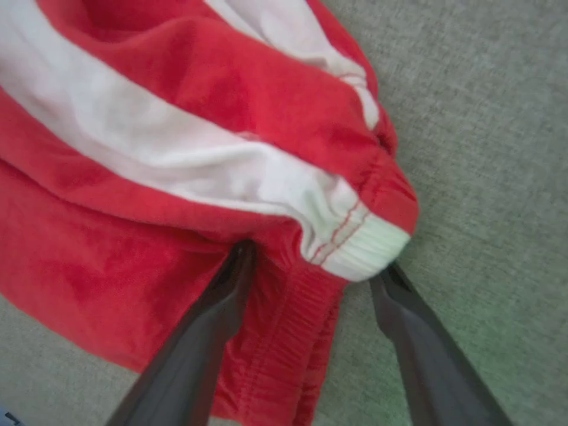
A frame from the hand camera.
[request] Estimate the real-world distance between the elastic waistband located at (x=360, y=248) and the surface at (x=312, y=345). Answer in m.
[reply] 0.042m.
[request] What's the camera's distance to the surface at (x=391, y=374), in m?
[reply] 0.097m.
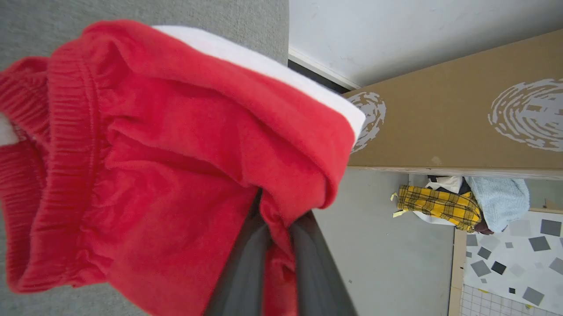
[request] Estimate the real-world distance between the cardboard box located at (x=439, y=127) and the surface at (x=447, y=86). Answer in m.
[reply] 0.087m.
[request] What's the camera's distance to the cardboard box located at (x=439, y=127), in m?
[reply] 0.416m.
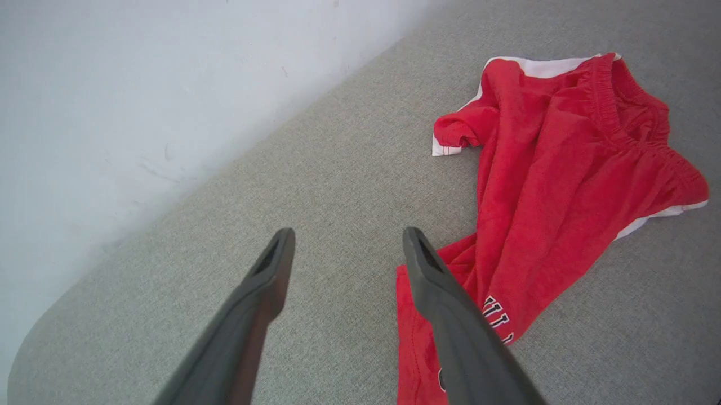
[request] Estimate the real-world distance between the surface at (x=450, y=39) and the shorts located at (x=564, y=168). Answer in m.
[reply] 0.277m.
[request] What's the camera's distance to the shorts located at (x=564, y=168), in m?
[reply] 0.222m.
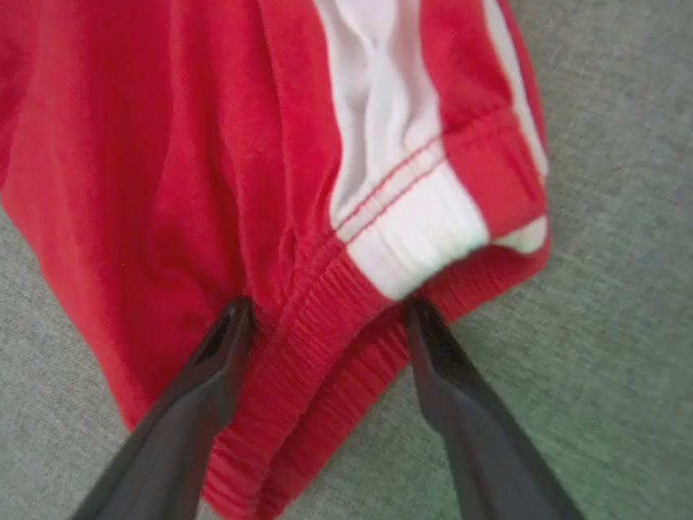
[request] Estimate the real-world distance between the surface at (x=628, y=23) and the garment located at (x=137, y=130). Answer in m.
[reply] 0.123m.
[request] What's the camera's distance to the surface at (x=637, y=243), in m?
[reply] 0.092m.
